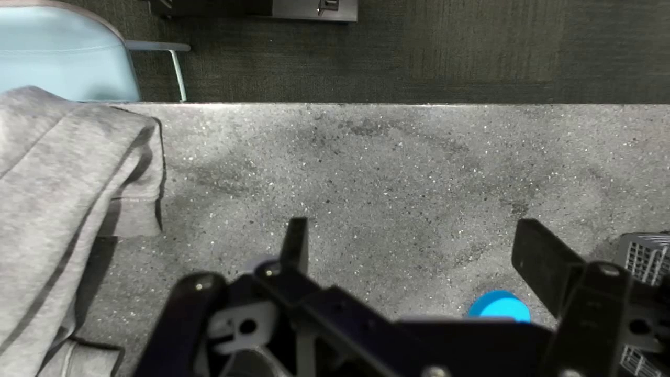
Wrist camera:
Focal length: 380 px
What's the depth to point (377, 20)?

48.5 in

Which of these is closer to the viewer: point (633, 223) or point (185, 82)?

point (633, 223)

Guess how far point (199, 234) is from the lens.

15.0 in

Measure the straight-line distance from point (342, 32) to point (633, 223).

38.6 in

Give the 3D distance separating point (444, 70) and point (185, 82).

33.3 in

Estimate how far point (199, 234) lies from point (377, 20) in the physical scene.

42.0 in

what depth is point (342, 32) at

48.1 in

